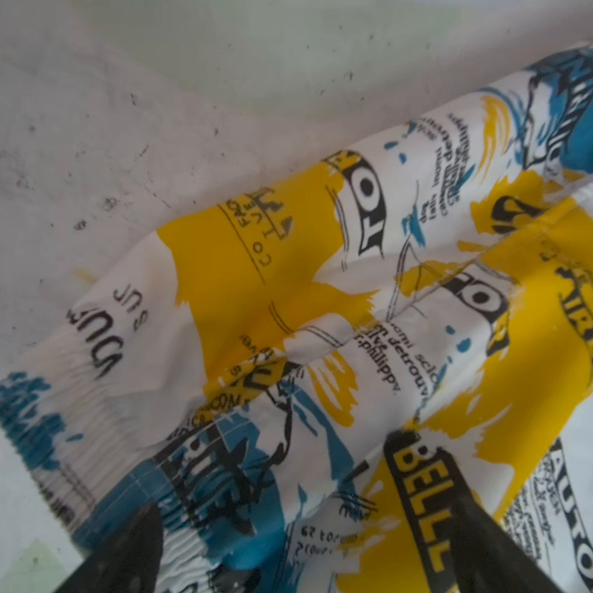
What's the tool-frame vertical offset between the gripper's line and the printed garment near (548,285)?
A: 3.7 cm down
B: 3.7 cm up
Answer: B
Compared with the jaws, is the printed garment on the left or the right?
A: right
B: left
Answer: A
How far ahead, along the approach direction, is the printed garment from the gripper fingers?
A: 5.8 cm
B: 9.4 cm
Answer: A
